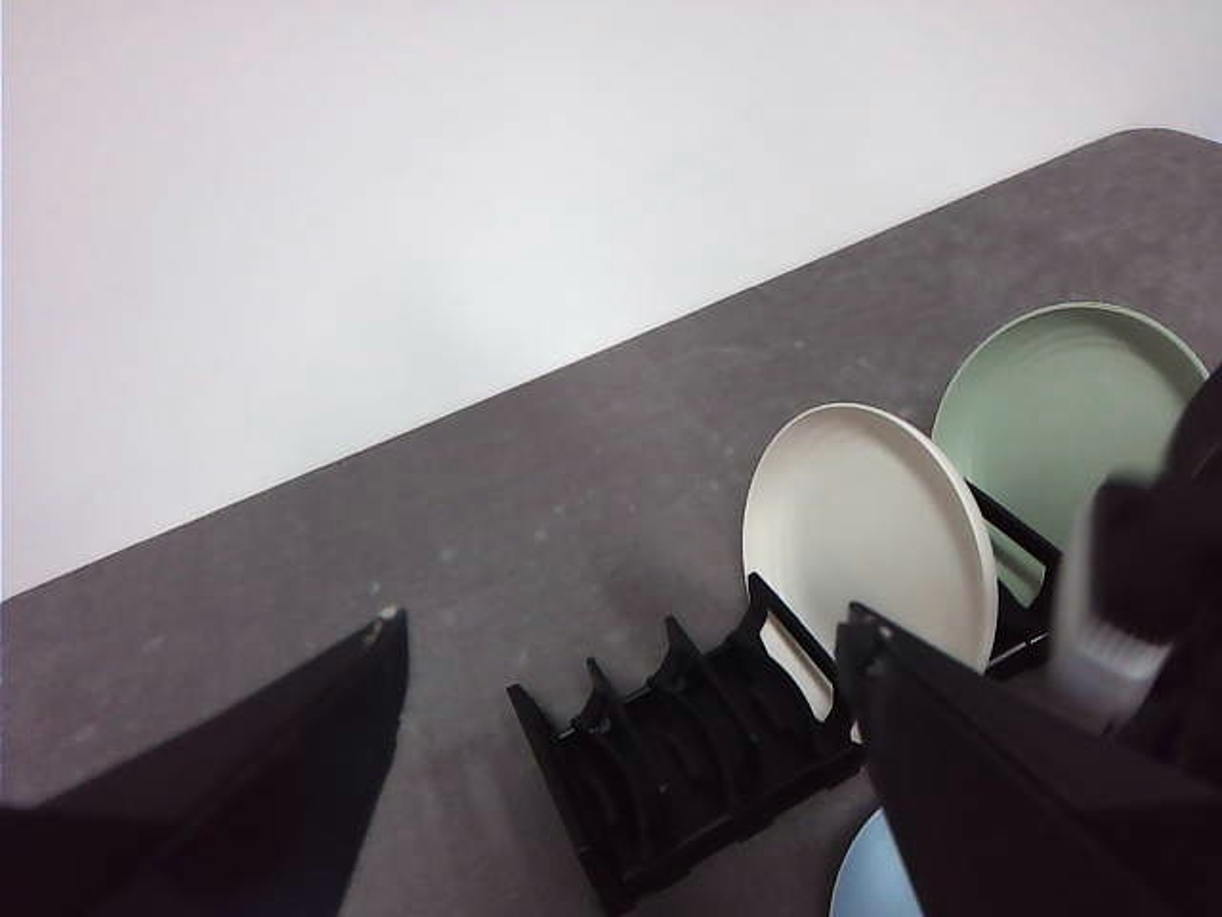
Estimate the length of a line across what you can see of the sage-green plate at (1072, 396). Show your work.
True size ~ 14.4 cm
Edges: (998, 500), (1137, 312)
Apparent size = sqrt((1137 - 998)**2 + (500 - 312)**2) = 234 px
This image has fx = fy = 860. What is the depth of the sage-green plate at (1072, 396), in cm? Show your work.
Depth = focal length * true size / apparent size = 860 * 14.4 / 234 = 52.9 cm
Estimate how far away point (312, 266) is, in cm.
76.7
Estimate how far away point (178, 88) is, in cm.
65.1
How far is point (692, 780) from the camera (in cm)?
52.8
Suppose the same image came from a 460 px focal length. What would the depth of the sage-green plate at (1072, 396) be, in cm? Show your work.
Depth = focal length * true size / apparent size = 460 * 14.4 / 234 = 28.3 cm
